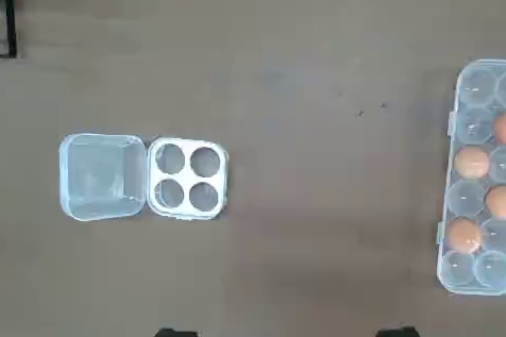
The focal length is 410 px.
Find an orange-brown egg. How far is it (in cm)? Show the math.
Pixel: (472, 163)
Opposite edges: (454, 162), (488, 162)
Size in the image = 488 − 454 = 34 px
Actual size ≈ 4.0 cm
Distance from the camera = focal length × actual size / size in the image = 410 × 4.0 / 34 = 48.2 cm
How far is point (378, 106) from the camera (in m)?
0.553
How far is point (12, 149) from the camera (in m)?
0.575
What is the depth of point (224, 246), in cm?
58.9
